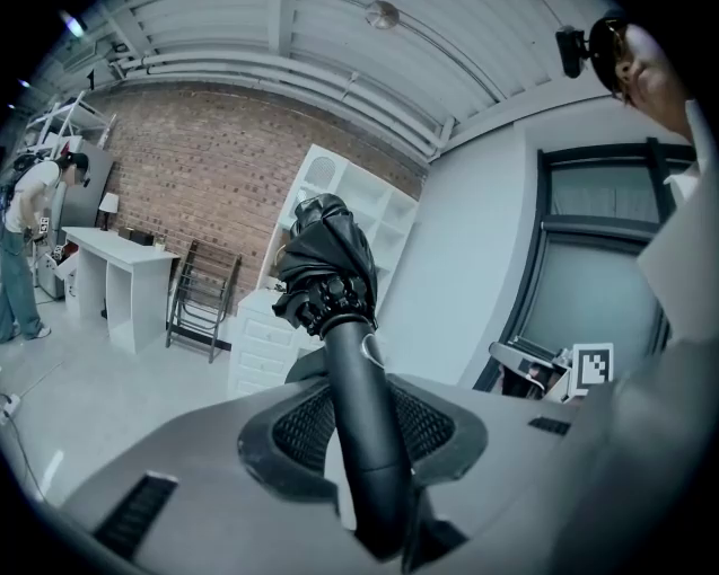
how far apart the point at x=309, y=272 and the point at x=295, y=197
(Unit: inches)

49.3 inches

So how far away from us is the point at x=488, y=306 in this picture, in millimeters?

807 millimeters

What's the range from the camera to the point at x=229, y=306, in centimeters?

139.1 centimeters

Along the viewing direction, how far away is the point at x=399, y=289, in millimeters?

1628 millimeters

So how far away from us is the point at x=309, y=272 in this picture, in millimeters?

117 millimeters

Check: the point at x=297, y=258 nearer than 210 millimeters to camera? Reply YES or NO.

YES

